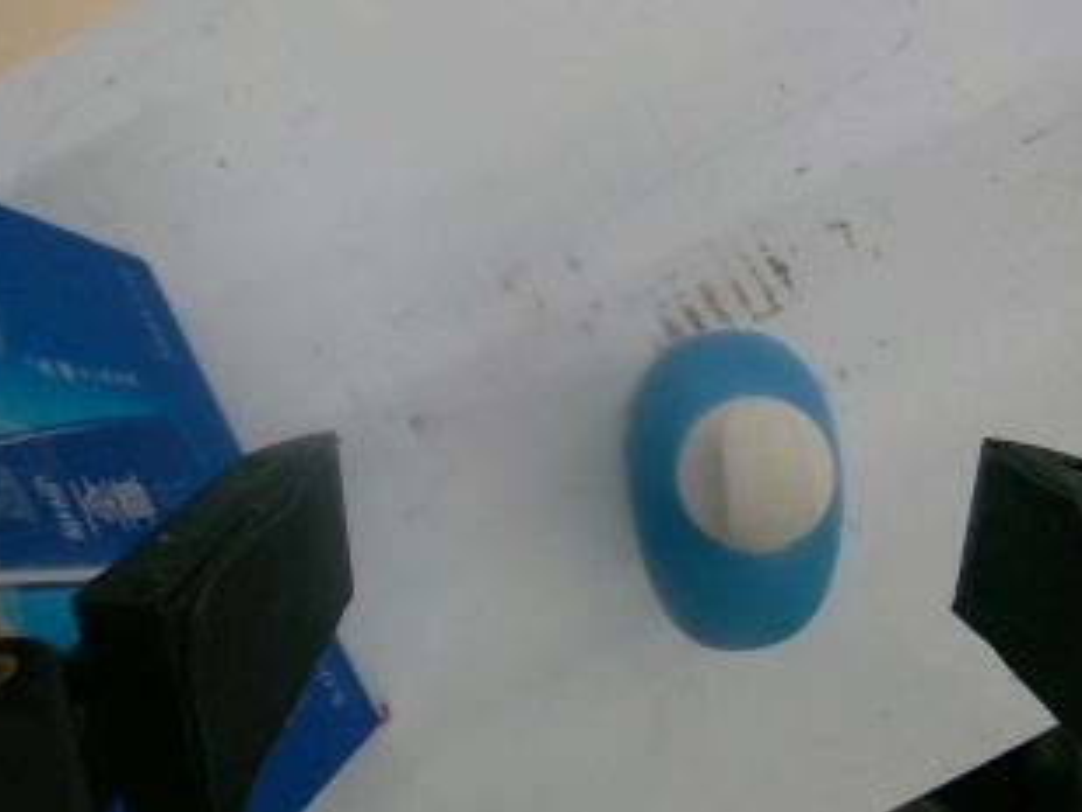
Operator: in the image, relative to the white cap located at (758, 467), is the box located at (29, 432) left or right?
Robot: Left
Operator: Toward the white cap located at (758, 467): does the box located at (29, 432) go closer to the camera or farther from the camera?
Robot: Closer
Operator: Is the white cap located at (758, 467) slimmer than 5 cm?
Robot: Yes
